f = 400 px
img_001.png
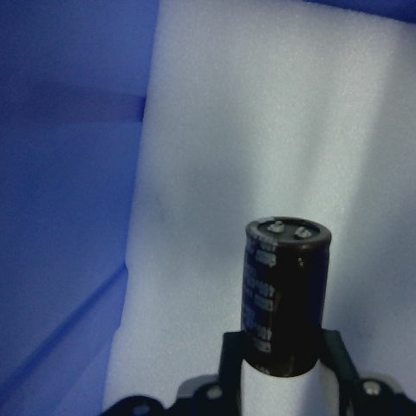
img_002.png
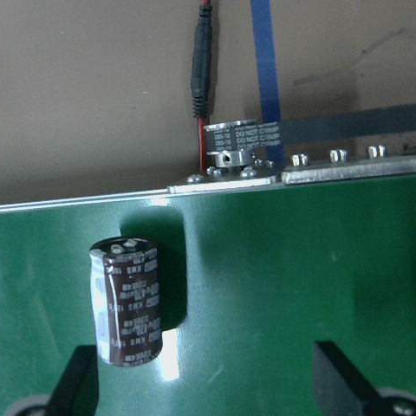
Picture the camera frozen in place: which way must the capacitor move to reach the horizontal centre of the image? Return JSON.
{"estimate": "right"}

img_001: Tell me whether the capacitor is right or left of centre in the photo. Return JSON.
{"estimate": "right"}

